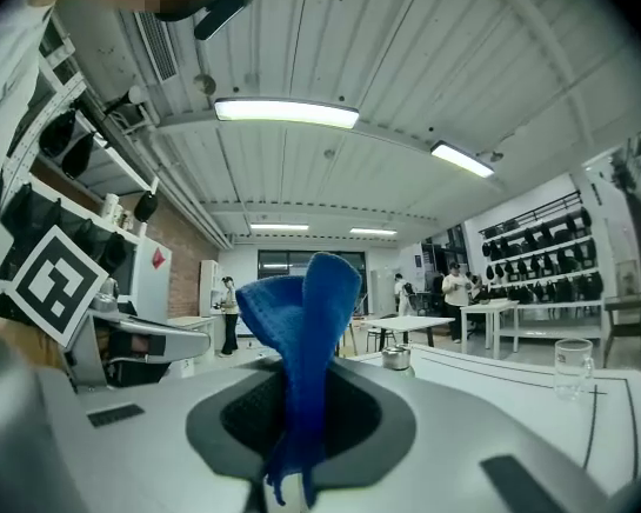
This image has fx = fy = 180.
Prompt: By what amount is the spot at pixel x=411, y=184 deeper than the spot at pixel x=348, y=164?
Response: 1.4 feet

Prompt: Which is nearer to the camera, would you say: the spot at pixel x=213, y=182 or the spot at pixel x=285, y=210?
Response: the spot at pixel x=213, y=182

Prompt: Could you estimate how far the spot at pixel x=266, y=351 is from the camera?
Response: 9.6 feet

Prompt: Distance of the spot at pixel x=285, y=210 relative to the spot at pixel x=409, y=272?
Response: 12.8 feet

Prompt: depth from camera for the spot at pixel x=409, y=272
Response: 16.2 feet

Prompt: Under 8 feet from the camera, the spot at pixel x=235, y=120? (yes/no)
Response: yes

